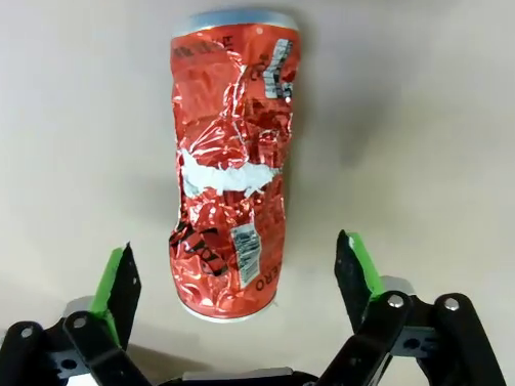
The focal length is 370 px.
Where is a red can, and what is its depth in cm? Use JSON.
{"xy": [230, 202], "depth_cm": 14.5}
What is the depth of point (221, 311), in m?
0.16
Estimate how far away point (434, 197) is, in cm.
15.8
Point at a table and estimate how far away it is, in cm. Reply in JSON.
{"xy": [17, 94], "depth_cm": 19.7}
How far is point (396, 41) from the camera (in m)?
0.14
